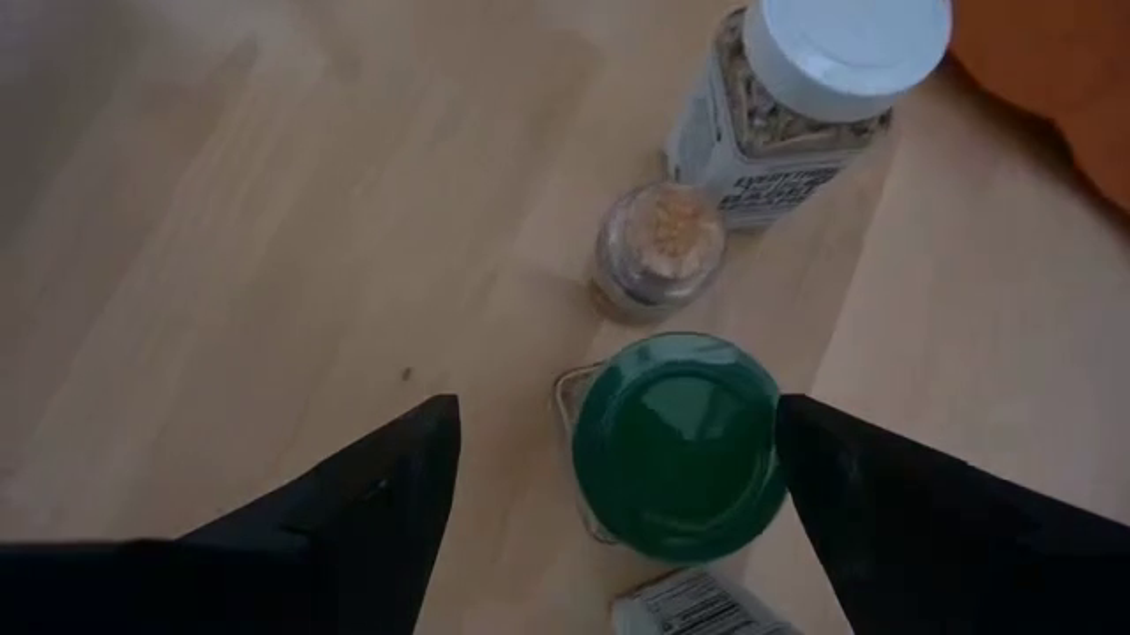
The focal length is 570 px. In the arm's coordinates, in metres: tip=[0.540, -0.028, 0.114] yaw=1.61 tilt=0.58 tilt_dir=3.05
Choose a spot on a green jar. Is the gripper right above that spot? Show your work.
Green jar: pixel (680, 482)
Where the gripper would land: (621, 422)
Gap right in the image ≈ 0.011 m
Gap up in the image ≈ -0.011 m
Image right, in the arm's axes = (cos(yaw), sin(yaw)) = (cos(1.61), sin(1.61)) = (-0.039, 0.999)
Image up, in the arm's axes = (-sin(yaw), cos(yaw)) = (-0.999, -0.039)
Move = gap right × image right + gap up × image up = 0.011 × (-0.039, 0.999) + (-0.011) × (-0.999, -0.039) = (0.011, 0.011) m
Goal = tip + move = (0.540, -0.028) + (0.011, 0.011) = (0.551, -0.017) m
Length of the move = √(0.011² + 0.011²) = 0.016 m
Lined up (within 0.02 m)? 0.016 < 0.02, so yes
